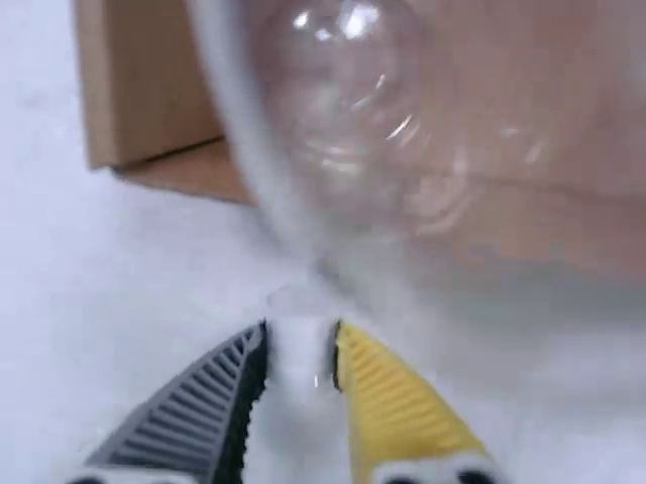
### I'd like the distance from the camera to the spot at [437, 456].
3 inches

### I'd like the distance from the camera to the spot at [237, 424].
4 inches

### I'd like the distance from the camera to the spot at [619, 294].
5 inches

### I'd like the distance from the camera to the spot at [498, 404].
6 inches

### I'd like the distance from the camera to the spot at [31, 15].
5 inches

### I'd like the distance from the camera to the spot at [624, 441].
6 inches

